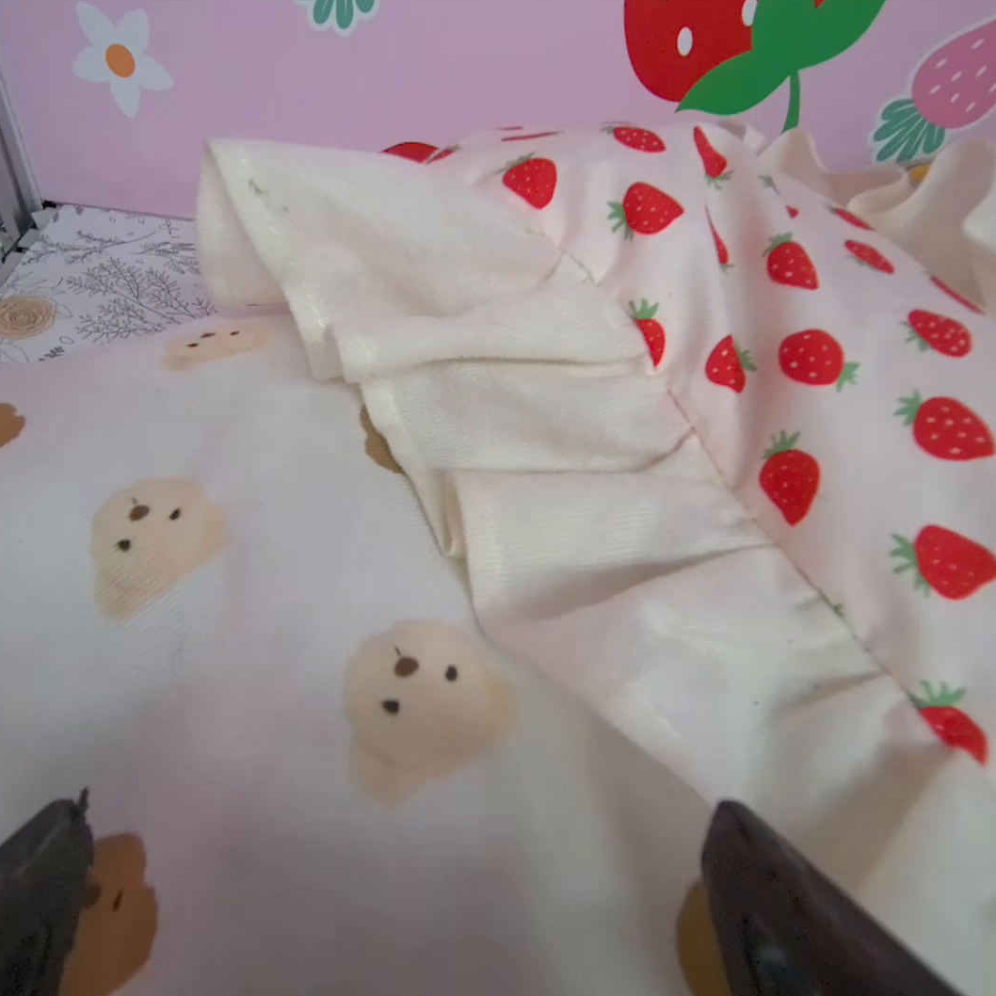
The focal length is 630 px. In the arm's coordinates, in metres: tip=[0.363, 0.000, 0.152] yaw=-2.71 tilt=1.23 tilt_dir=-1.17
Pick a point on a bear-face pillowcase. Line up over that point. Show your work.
Bear-face pillowcase: at (207, 567)
Spot straight below the gripper: (392, 881)
Error right in the image ≈ -0.050 m
Error up in the image ≈ 0.067 m
Image right, in the arm's axes = (cos(yaw), sin(yaw)) = (cos(-2.71), sin(-2.71)) = (-0.908, -0.418)
Image up, in the arm's axes = (-sin(yaw), cos(yaw)) = (0.418, -0.908)
Move = error right × image right + error up × image up = -0.050 × (-0.908, -0.418) + 0.067 × (0.418, -0.908) = (0.073, -0.040) m
Target = tip + move = (0.363, 0.000) + (0.073, -0.040) = (0.436, -0.040) m
Length of the move = √(0.073² + (-0.040)²) = 0.083 m
Lined up already (within 0.02 m)? 0.083 ≥ 0.02, so no
